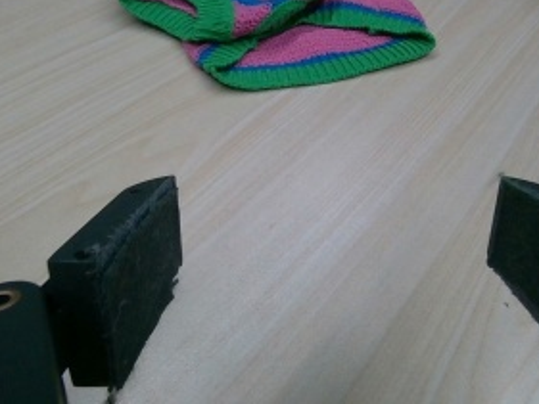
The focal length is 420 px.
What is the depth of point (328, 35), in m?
0.280
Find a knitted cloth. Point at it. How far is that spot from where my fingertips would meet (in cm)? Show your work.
Where the fingertips would meet: at (334, 202), depth ≈ 11.4 cm
Knitted cloth: at (288, 16), depth ≈ 27.6 cm
Forward = object depth − fingertip depth = 27.6 − 11.4 = 16.2 cm
Right of the fingertips ≈ -1.7 cm
Down from the fingertips ≈ -11.3 cm
Straight-line distance = √(forward² + right² + down²) = √(16.2² + (-1.7)² + (-11.3)²) = 19.8 cm
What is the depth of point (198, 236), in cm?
18.5
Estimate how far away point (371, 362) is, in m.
0.149
